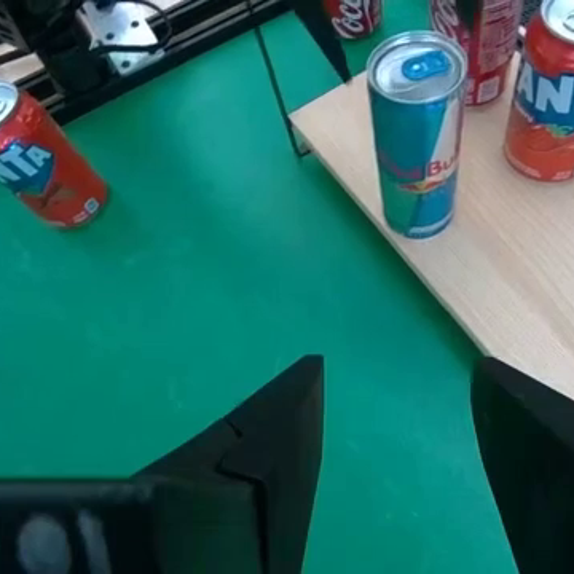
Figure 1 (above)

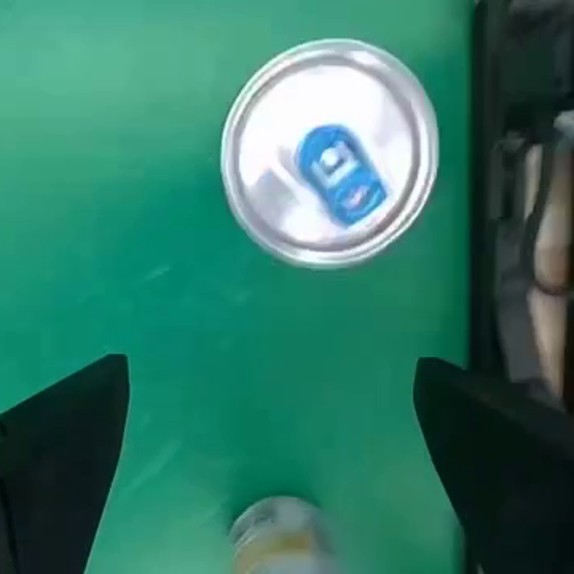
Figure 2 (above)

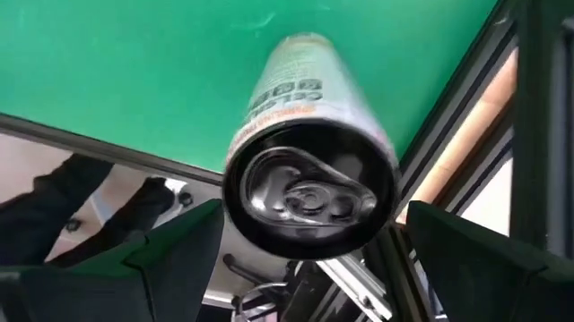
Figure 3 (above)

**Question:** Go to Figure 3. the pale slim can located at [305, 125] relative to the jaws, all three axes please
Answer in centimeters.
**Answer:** For the jaws to reach the pale slim can located at [305, 125], they need to travel 0.6cm to the left, 3.6cm up and 1.4cm back.

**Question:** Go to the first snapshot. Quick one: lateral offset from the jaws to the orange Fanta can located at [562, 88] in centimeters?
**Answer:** Seen from the wrist camera, the orange Fanta can located at [562, 88] is offset from the fingertips by 11.2cm to the right.

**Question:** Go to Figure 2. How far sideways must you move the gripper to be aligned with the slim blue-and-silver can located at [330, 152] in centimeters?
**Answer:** The TCP must translate sideways to align with the slim blue-and-silver can located at [330, 152], by 3.5cm to the right.

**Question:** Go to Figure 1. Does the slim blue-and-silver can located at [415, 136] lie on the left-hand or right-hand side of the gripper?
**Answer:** For alignment with the slim blue-and-silver can located at [415, 136], the direction of travel is right.

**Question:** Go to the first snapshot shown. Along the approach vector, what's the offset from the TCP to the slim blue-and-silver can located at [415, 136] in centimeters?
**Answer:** Projected onto the approach axis, the distance from the fingertips to the slim blue-and-silver can located at [415, 136] comes to 19.9cm.

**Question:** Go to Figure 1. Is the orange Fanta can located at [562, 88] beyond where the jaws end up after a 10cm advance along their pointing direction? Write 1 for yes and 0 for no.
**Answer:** 1

